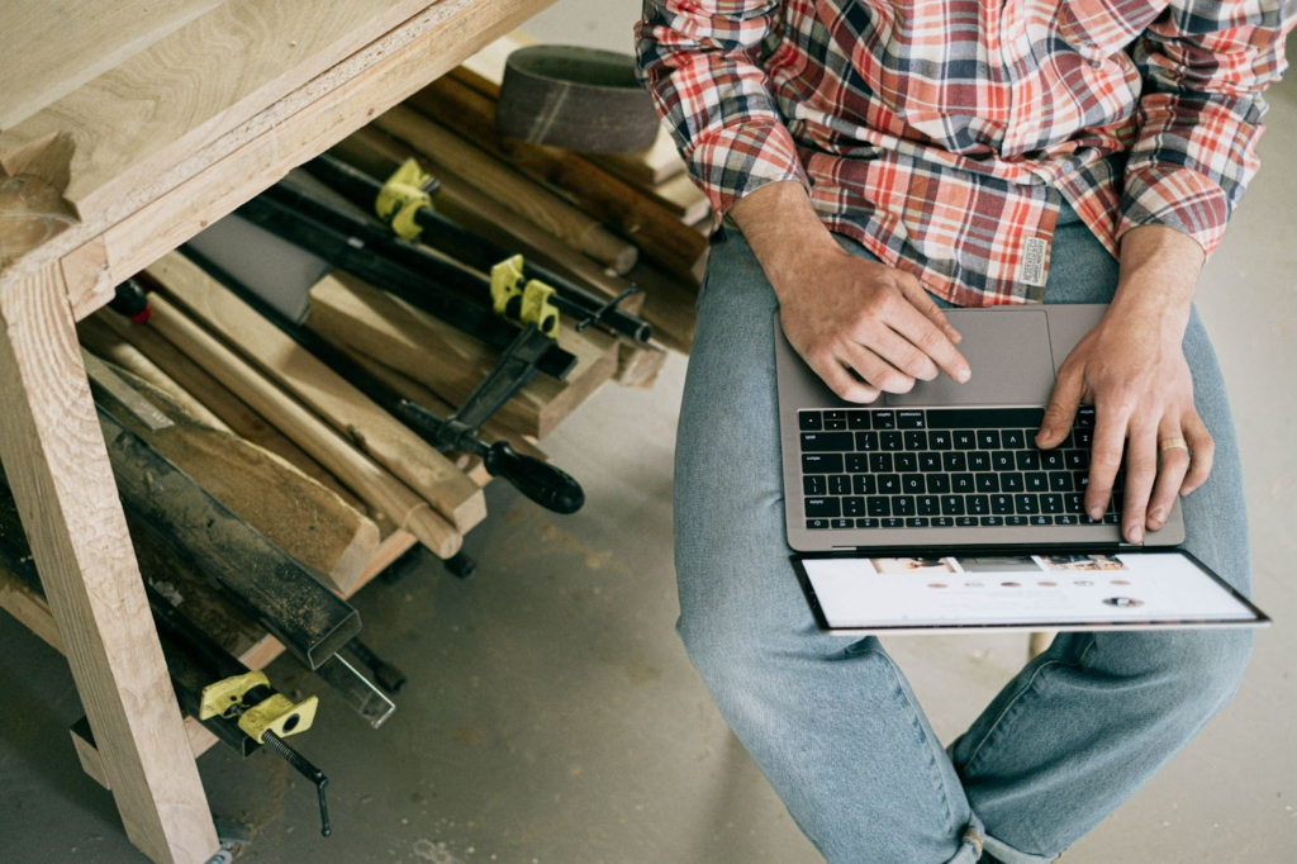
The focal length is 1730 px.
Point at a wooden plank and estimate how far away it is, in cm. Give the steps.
Location: (324, 393)
Edges: (158, 261), (483, 518)
Size in the image = √((483 - 158)² + (518 - 261)²) = 414 px
Actual size ≈ 40.4 cm
Distance from the camera = focal length × actual size / size in the image = 1730 × 40.4 / 414 = 168.8 cm
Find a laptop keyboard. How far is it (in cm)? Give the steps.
Location: (942, 469)
Edges: (803, 464), (1122, 476)
Size in the image = √((1122 - 803)² + (476 - 464)²) = 319 px
Actual size ≈ 24.8 cm
Distance from the camera = focal length × actual size / size in the image = 1730 × 24.8 / 319 = 134.5 cm
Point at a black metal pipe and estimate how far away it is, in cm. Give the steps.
Location: (476, 250)
Edges: (305, 164), (650, 337)
Size in the image = √((650 - 305)² + (337 - 164)²) = 386 px
Actual size ≈ 40.1 cm
Distance from the camera = focal length × actual size / size in the image = 1730 × 40.1 / 386 = 179.7 cm
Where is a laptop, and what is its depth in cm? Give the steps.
Location: (974, 499)
Edges: (779, 430), (1265, 620)
Size in the image = √((1265 - 779)² + (620 - 430)²) = 522 px
Actual size ≈ 40.2 cm
Distance from the camera = focal length × actual size / size in the image = 1730 × 40.2 / 522 = 133.2 cm
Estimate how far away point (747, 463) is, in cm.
135.6
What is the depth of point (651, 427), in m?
1.99
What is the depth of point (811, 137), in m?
1.47
